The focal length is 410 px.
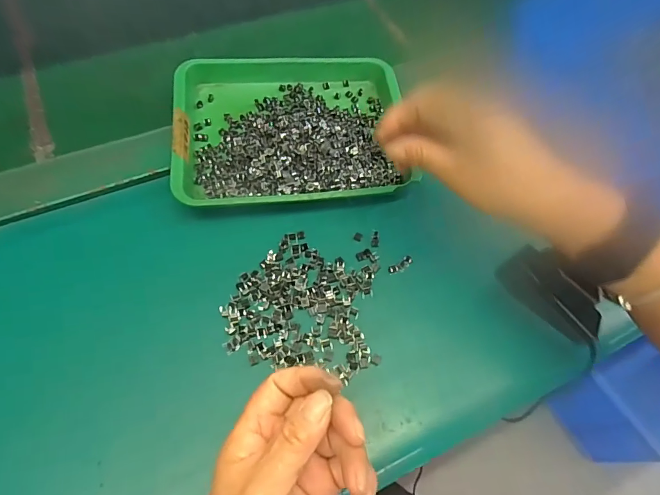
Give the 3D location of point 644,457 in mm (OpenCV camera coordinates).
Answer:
(631, 421, 815)

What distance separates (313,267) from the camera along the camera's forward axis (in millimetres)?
330

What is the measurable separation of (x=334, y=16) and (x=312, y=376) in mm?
479

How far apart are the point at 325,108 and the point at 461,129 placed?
187mm

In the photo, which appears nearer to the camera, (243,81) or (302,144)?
(302,144)

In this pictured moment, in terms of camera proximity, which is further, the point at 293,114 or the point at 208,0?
the point at 208,0

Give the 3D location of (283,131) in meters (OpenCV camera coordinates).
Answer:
(-0.043, -0.108, 0.379)

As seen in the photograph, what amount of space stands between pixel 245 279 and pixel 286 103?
19.0cm

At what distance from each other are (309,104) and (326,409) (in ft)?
0.970

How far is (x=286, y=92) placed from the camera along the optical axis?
1.363 ft

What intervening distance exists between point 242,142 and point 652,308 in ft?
1.086

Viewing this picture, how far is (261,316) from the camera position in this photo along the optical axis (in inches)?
12.06

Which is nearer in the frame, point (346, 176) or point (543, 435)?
point (346, 176)

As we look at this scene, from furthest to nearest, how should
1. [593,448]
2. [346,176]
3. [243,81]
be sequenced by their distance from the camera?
[593,448] > [243,81] > [346,176]

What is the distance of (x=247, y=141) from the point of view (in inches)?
14.73

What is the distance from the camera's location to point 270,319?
30.6 cm

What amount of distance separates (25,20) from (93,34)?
0.255 feet

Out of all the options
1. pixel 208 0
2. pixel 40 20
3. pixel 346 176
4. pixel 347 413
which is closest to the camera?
pixel 347 413

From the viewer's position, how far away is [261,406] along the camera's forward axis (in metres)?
0.235

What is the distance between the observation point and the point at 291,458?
207mm

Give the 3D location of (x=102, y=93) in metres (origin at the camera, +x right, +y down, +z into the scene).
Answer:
(-0.243, -0.164, 0.435)

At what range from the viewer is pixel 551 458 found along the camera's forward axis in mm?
955

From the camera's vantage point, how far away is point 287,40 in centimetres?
52.2
